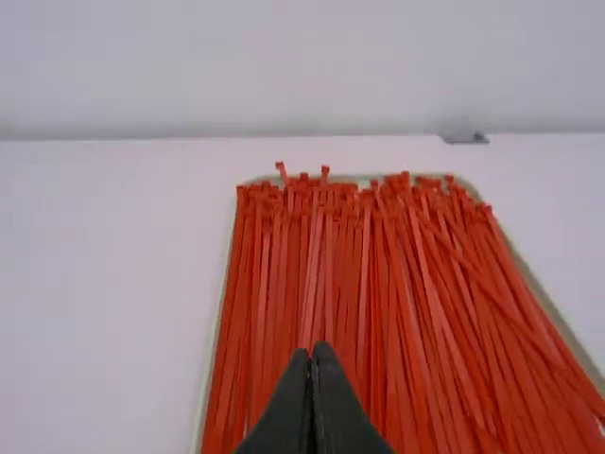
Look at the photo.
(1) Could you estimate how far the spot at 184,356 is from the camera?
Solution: 10.3 in
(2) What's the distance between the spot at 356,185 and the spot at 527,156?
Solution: 10.1 in
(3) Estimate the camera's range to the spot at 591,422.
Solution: 8.9 in
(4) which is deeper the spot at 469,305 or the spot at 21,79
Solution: the spot at 21,79
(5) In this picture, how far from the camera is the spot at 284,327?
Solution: 10.7 in
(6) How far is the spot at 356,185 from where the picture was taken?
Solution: 16.5 in
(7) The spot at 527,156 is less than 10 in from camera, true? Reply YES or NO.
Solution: NO
